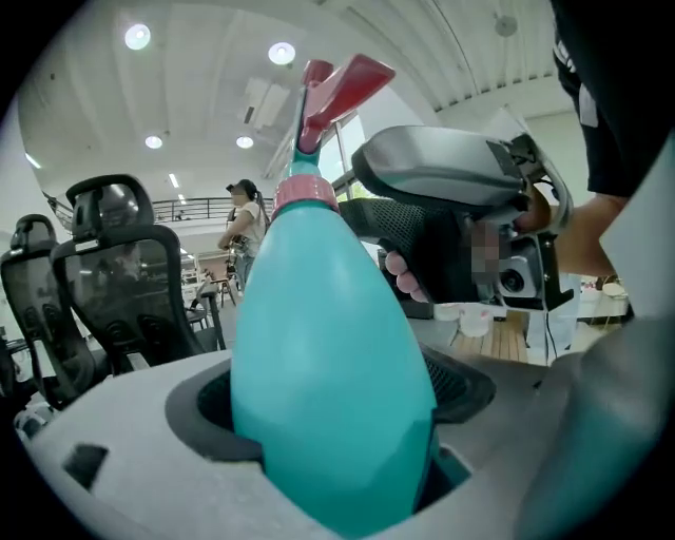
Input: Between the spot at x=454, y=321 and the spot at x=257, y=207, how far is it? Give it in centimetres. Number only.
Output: 215.8
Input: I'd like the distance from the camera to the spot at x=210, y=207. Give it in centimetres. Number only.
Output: 444.6
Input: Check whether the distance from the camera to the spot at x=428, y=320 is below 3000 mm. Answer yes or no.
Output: Yes.
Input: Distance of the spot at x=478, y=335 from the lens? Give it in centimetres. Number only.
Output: 114.7
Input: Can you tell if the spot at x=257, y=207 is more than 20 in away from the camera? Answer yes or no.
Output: Yes.
